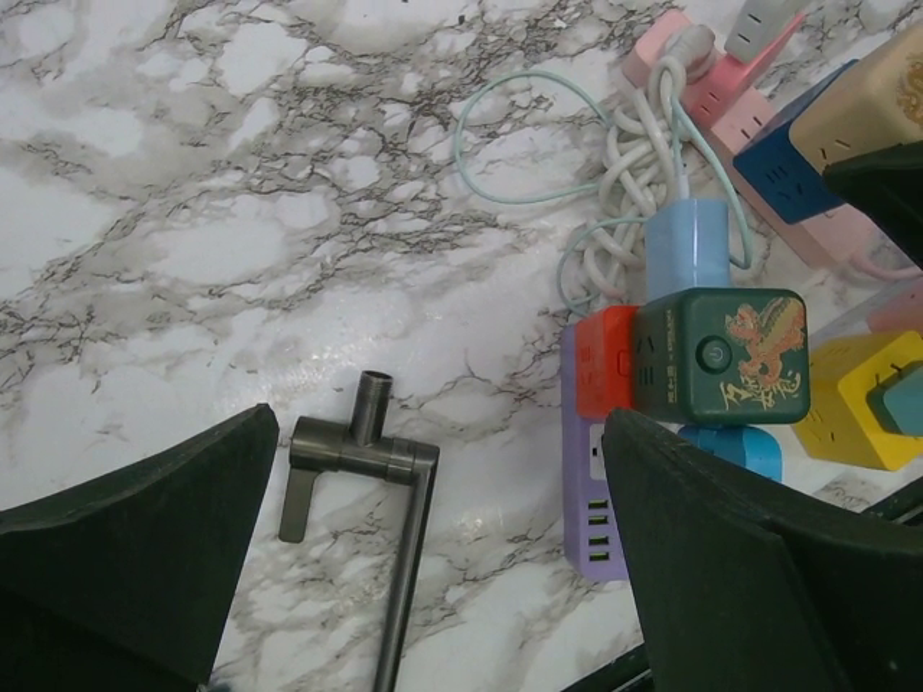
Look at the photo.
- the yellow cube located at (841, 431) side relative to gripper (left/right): Right
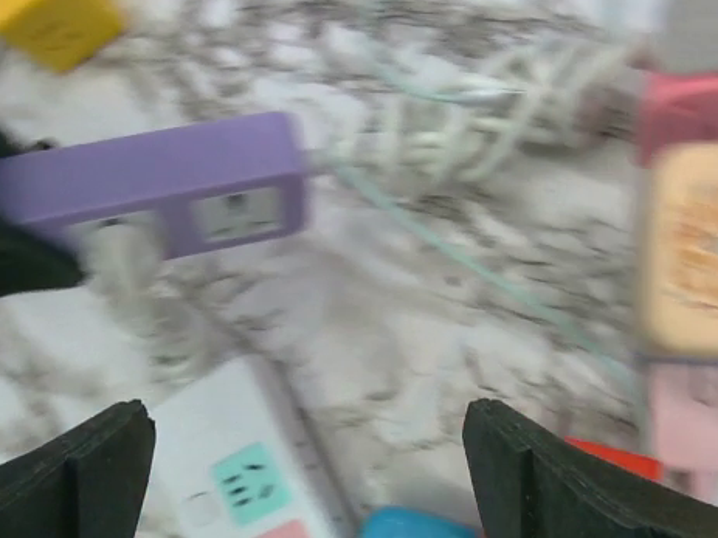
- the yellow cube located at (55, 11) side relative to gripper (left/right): Left
